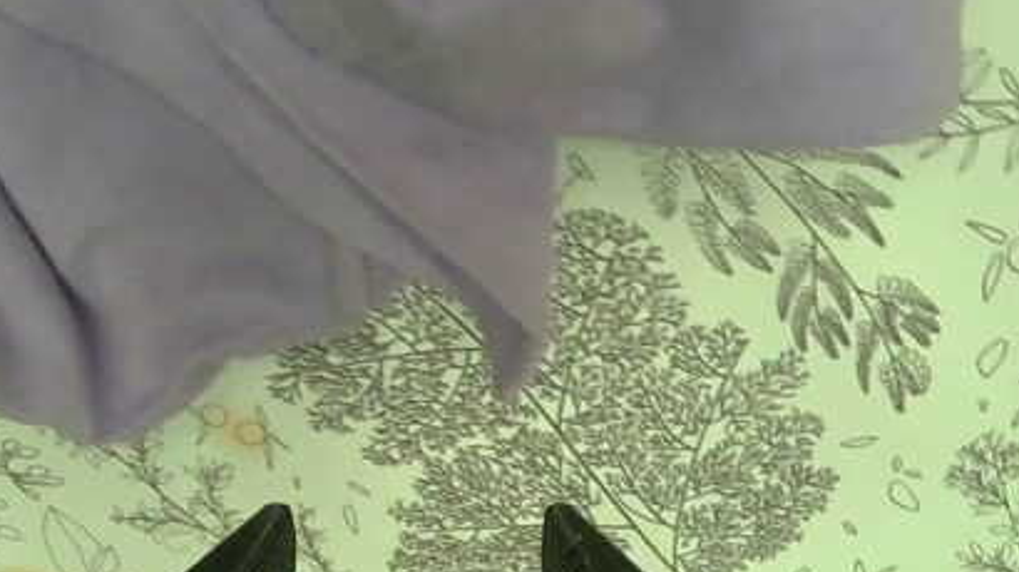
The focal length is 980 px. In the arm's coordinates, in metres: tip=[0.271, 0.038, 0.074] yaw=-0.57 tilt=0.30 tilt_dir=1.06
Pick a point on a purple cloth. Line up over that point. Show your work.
Purple cloth: at (88, 88)
Spot straight below the gripper: (424, 321)
Gap right in the image ≈ -0.058 m
Gap up in the image ≈ 0.050 m
Image right, in the arm's axes = (cos(yaw), sin(yaw)) = (cos(-0.57), sin(-0.57)) = (0.842, -0.540)
Image up, in the arm's axes = (-sin(yaw), cos(yaw)) = (0.540, 0.842)
Move = gap right · image right + gap up · image up = -0.058 · (0.842, -0.540) + 0.050 · (0.540, 0.842) = (-0.022, 0.073) m
New position = tip + move = (0.271, 0.038) + (-0.022, 0.073) = (0.249, 0.111) m
Length of the move = √((-0.022)² + 0.073²) = 0.076 m
Lined up before moving (within 0.02 m)? 0.076 ≥ 0.02, so no
